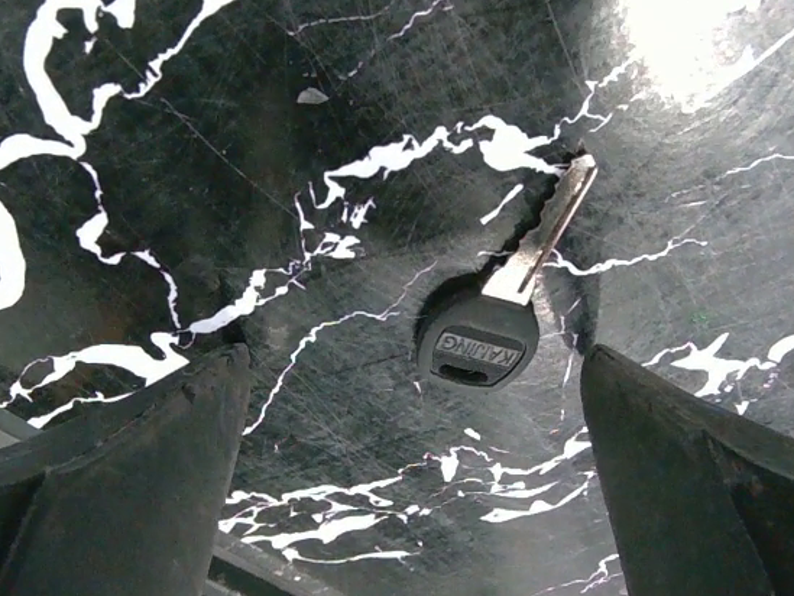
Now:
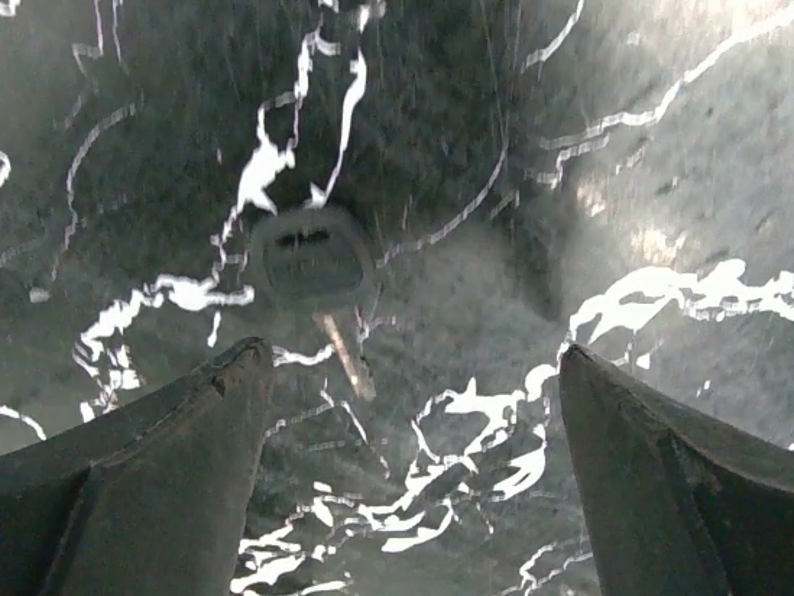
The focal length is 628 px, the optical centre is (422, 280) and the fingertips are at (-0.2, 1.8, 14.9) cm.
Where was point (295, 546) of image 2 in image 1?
[387, 501]
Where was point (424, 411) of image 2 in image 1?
[652, 359]
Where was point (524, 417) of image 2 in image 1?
[741, 387]
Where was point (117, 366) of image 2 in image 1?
[343, 226]
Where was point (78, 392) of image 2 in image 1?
[263, 253]
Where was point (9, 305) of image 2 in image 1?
[258, 100]
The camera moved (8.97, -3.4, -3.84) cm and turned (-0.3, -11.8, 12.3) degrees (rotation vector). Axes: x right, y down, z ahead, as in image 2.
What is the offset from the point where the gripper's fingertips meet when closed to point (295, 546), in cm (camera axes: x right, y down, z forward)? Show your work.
In image 1: (387, 501)
Lens distortion: small
Corrected for the turn = (387, 501) rotated by (0.3, 11.8, -12.3) degrees = (565, 490)
Disparity in x = 565 − 295 = 270 px
Pixels from centre = 565 − 422 = 143 px
Depth = (focal length × move right − pixels from centre × move ahead) ÷ disparity = (628 × 8.97 − 143 × (-3.84)) ÷ 270 = (5633.16 − (-549.12)) ÷ 270 = 6182.28 ÷ 270 = 22.9 cm
Right of the camera = (x − centre x) × depth ÷ focal length = (295 − 422) × 22.9 ÷ 628 = -4.6 cm
Down from the camera = (y − centre y) × depth ÷ focal length = (546 − 280) × 22.9 ÷ 628 = 9.7 cm
From the fingertips = (right, down, depth) − fingertips = (-4.6, 9.7, 22.9) − (-0.2, 1.8, 14.9) = (-4.4, 7.9, 8.0) cm
Between the fingers? no
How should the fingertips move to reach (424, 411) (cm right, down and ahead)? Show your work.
In image 1: (652, 359)
Lens distortion: small
Corrected for the turn = (652, 359) rotated by (0.3, 11.8, -12.3) degrees = (825, 293)
Disparity in x = 825 − 424 = 401 px
Pixels from centre = 825 − 422 = 403 px
Depth = (focal length × move right − pixels from centre × move ahead) ÷ disparity = (628 × 8.97 − 403 × (-3.84)) ÷ 401 = (5633.16 − (-1547.52)) ÷ 401 = 7180.68 ÷ 401 = 17.9 cm
Right of the camera = (x − centre x) × depth ÷ focal length = (424 − 422) × 17.9 ÷ 628 = 0.1 cm
Down from the camera = (y − centre y) × depth ÷ focal length = (411 − 280) × 17.9 ÷ 628 = 3.7 cm
From the fingertips = (right, down, depth) − fingertips = (0.1, 3.7, 17.9) − (-0.2, 1.8, 14.9) = (0.3, 1.9, 3.0) cm
Between the fingers? no
